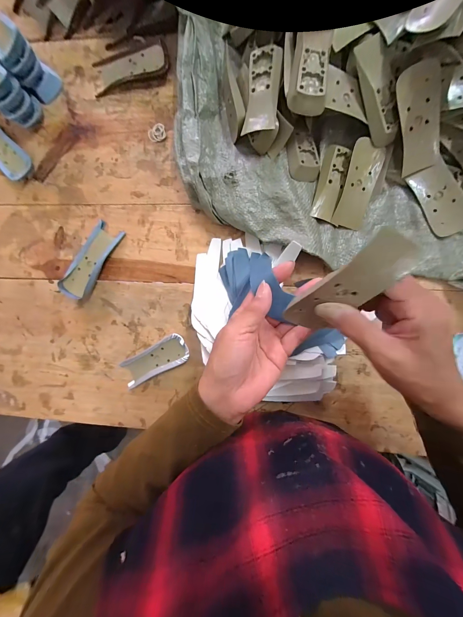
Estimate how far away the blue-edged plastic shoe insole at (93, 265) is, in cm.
37.9
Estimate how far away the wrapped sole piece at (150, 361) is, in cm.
37.6
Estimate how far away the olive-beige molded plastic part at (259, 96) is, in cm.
29.8
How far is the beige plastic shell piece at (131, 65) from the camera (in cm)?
35.6
